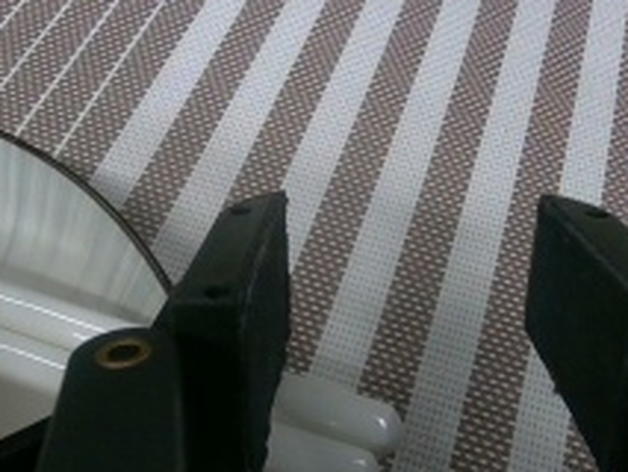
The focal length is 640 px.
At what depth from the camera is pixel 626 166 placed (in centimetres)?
16.7

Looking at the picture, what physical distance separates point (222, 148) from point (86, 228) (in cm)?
5.2

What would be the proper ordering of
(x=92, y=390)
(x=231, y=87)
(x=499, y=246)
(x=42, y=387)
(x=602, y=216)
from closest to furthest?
(x=92, y=390), (x=602, y=216), (x=42, y=387), (x=499, y=246), (x=231, y=87)

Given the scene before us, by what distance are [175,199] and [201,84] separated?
3.8 cm

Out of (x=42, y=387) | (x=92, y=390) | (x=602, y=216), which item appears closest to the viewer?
(x=92, y=390)

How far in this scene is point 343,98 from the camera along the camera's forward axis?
176mm

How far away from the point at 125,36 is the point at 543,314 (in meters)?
0.14

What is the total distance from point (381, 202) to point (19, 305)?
0.08 m

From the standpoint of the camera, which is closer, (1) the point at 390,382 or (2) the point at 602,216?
(2) the point at 602,216

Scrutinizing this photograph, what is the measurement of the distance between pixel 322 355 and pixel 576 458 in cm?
5.7

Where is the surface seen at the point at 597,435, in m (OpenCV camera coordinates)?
(0.036, 0.025, 0.079)

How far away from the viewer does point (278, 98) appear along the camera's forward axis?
176 mm

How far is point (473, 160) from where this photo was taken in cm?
16.7

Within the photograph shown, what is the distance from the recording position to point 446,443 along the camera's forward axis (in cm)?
13.3

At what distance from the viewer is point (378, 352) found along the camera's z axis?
14.2cm

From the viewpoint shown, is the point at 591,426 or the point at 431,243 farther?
the point at 431,243

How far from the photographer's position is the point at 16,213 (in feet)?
0.43

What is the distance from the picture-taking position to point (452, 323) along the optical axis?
146mm

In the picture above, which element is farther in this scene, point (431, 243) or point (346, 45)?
point (346, 45)

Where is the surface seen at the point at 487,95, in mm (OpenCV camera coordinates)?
(49, -40, 178)

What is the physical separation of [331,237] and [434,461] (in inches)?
2.20

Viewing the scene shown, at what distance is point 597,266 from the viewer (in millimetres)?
79

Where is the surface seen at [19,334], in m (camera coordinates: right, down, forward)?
(-0.059, 0.020, 0.132)
